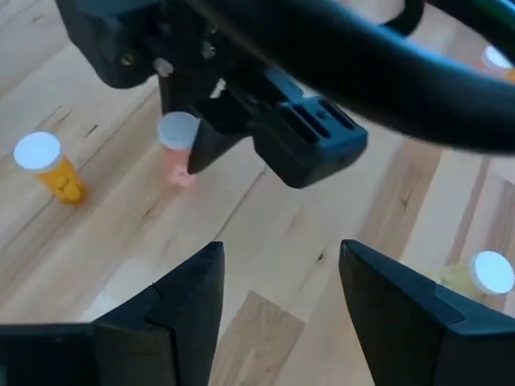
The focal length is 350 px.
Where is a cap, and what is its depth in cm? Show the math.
Pixel: (494, 275)
Endpoints: (470, 272), (514, 272)
Apparent span = 514 - 470 = 44 px
Actual span ≈ 2.7 cm
Distance from the camera = focal length * actual span / apparent span = 350 * 2.7 / 44 = 21.5 cm
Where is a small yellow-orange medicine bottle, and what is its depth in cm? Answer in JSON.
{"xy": [40, 157], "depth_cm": 21.0}
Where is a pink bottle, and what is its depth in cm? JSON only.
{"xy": [178, 123], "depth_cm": 21.7}
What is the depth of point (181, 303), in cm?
6.6
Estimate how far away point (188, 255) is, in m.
0.257
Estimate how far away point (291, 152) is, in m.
0.142
